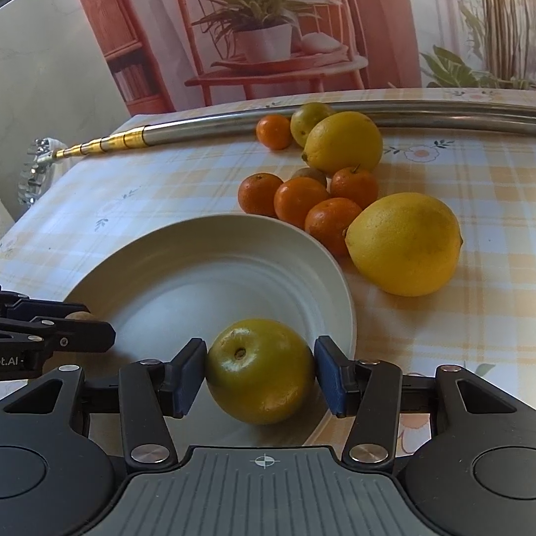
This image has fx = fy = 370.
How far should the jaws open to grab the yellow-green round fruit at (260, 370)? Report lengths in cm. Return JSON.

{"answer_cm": 3.8}

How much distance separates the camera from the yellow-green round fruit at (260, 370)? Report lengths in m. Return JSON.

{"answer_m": 0.121}

